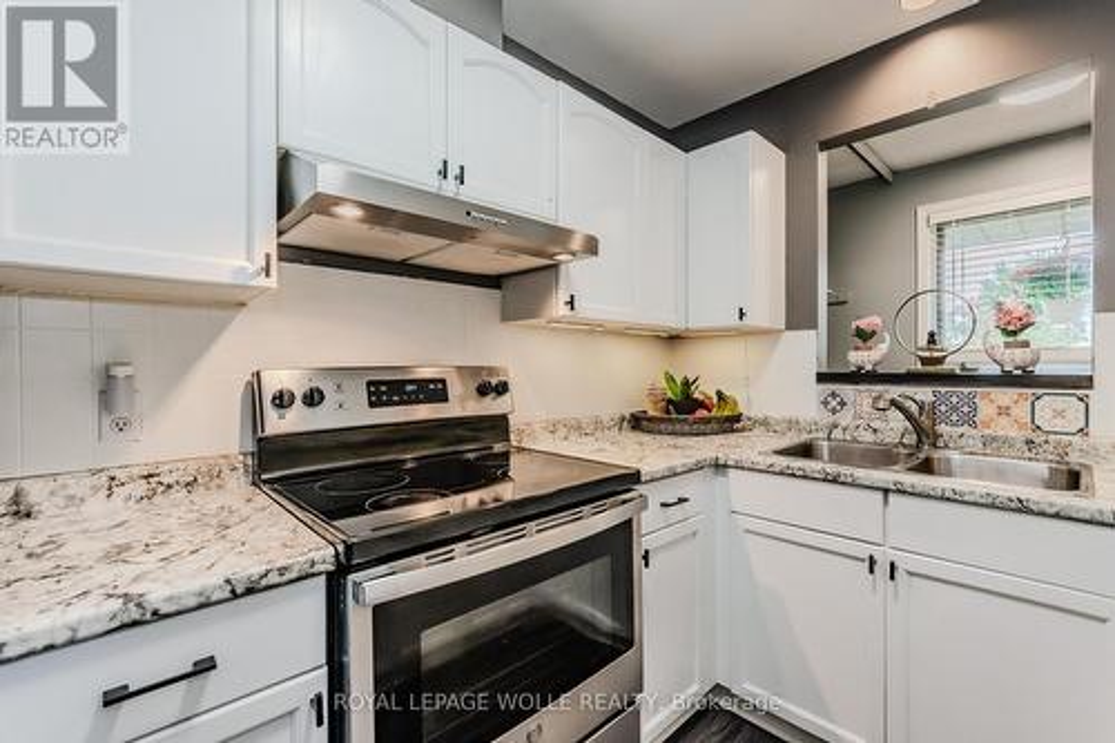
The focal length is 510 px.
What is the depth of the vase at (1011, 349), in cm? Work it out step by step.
Edges: (982, 346), (1039, 360)
Actual size ≈ 19.1 cm
Size in pixels = sqrt((1039 - 982)^2 + (360 - 346)^2) = 59 px
Distance = focal length * actual size / size in pixels = 510 * 19.1 / 59 = 165.1 cm
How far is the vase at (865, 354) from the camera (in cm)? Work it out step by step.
Edges: (847, 359), (889, 340)
Actual size ≈ 18.3 cm
Size in pixels = sqrt((889 - 847)^2 + (359 - 340)^2) = 46 px
Distance = focal length * actual size / size in pixels = 510 * 18.3 / 46 = 202.9 cm
